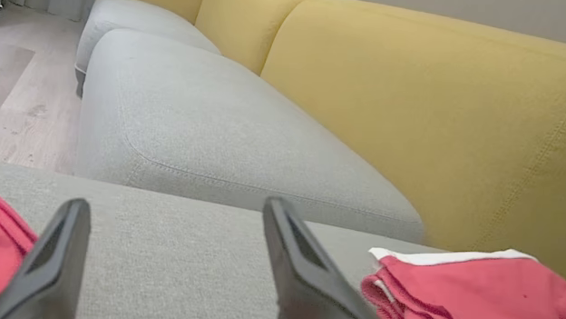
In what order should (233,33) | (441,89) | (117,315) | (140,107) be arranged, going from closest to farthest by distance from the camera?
(117,315), (140,107), (441,89), (233,33)

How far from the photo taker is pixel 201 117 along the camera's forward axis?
0.749 m

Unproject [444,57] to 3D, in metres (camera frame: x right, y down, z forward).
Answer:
(0.311, -0.202, 0.990)

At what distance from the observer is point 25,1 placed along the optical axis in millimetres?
2975

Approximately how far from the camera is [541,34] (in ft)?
3.949

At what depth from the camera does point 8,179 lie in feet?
1.012

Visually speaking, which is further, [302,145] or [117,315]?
[302,145]

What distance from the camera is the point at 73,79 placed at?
6.007 ft

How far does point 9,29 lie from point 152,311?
8.293ft

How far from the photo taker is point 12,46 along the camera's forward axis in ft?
6.336

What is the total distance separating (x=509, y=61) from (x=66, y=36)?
2.454 m

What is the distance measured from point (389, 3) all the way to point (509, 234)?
1.137 meters

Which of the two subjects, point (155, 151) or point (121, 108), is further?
point (121, 108)

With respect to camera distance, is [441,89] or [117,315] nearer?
[117,315]

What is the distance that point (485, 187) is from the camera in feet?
2.714

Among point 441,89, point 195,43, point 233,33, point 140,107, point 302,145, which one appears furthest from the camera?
point 233,33

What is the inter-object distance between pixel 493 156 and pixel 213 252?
0.629 metres

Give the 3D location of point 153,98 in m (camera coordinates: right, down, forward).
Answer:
(-0.230, -0.111, 0.776)

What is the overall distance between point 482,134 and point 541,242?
20.2 centimetres

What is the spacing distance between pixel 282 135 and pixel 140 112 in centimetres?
26.0

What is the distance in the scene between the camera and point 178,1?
262.7cm

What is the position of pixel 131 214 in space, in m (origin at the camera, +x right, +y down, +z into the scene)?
(-0.121, 0.045, 0.343)

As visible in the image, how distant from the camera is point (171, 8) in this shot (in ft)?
8.621
